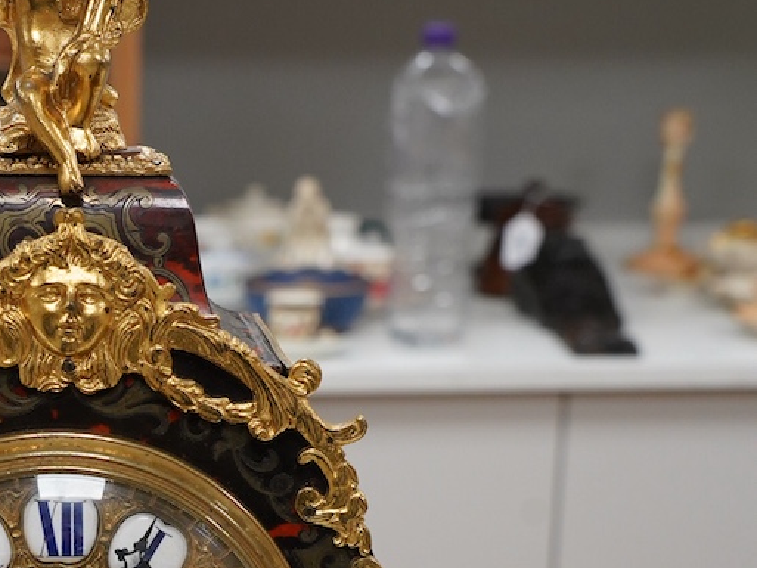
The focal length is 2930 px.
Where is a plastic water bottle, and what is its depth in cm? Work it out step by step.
Pixel: (433, 186)
Edges: (430, 344), (441, 24)
Size in the image = √((441 − 430)² + (344 − 24)²) = 320 px
True size ≈ 20.0 cm
Distance from the camera = focal length × true size / size in the image = 2930 × 20.0 / 320 = 183.1 cm
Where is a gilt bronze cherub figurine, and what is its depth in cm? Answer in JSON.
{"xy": [53, 27], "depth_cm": 91.9}
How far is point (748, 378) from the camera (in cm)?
166.6
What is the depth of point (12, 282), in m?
0.898
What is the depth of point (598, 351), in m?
1.688
